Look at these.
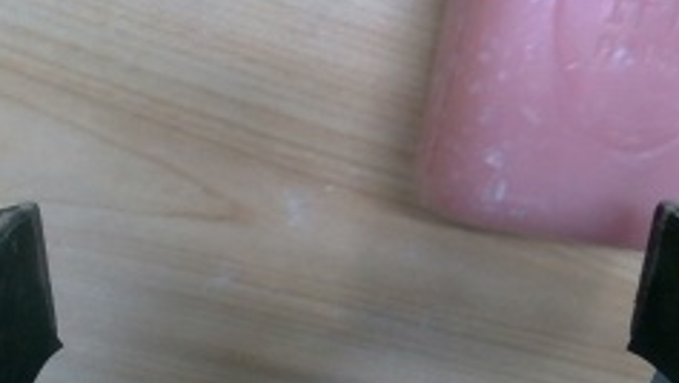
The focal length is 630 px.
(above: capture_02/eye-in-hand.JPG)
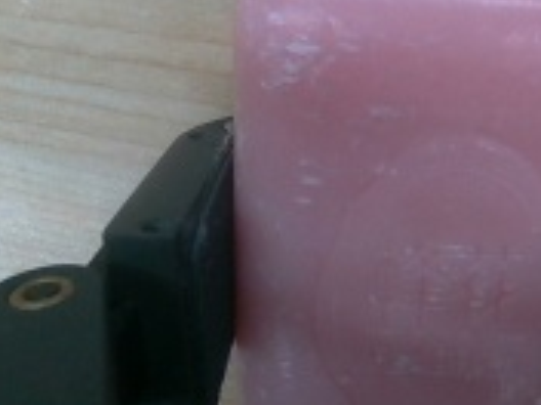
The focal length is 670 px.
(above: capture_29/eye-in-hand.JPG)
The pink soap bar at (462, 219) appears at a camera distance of 7.2 centimetres.
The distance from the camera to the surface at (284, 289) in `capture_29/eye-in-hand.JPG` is 8.0 centimetres.
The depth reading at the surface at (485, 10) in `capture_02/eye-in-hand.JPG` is 9.4 centimetres.
